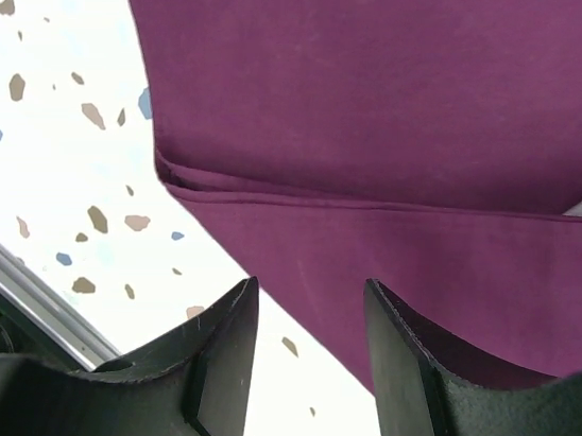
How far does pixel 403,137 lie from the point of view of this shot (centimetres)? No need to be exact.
20 centimetres, roughly.
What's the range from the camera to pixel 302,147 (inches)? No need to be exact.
Roughly 9 inches.
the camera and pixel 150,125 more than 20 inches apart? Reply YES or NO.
NO
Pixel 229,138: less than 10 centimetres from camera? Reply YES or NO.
NO
